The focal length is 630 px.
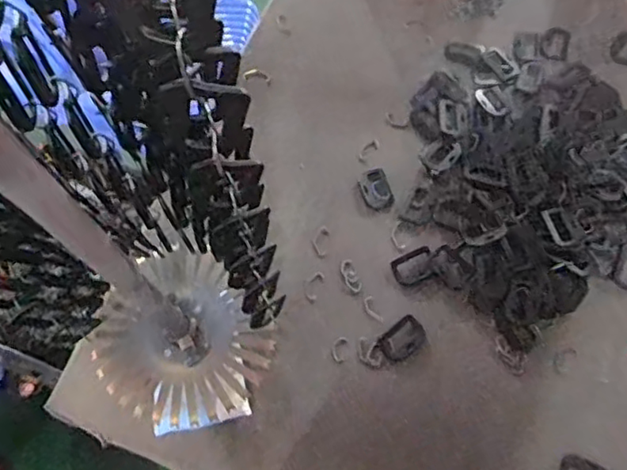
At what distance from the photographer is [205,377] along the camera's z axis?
70.8cm

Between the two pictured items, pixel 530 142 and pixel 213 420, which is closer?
pixel 213 420

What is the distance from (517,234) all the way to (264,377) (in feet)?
1.271

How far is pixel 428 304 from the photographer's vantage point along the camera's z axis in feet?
2.714

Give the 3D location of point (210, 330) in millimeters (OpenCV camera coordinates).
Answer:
(-120, 112, 732)

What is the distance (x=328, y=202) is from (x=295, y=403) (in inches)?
10.95

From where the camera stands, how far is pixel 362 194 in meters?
0.887

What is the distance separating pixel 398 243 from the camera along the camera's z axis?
862 mm

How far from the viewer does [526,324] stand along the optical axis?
2.664ft

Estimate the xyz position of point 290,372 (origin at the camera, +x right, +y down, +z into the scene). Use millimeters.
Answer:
(-29, 175, 797)

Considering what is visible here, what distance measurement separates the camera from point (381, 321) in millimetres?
822

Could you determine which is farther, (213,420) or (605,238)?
(605,238)

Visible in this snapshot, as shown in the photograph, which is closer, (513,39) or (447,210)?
(447,210)

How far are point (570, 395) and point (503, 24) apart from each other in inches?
23.47

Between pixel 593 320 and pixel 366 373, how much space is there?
298 millimetres

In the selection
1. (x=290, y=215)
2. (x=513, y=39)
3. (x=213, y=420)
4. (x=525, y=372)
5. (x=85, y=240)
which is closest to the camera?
(x=85, y=240)

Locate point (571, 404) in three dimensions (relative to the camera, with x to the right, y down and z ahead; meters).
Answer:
(0.319, 0.210, 0.773)

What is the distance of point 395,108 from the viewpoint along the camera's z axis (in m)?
0.968

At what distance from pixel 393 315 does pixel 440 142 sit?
0.863 ft

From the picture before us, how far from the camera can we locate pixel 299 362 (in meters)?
0.802

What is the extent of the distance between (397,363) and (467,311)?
4.53 inches

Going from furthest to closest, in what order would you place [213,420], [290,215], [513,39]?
[513,39] → [290,215] → [213,420]

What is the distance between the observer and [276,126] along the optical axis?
3.067 ft
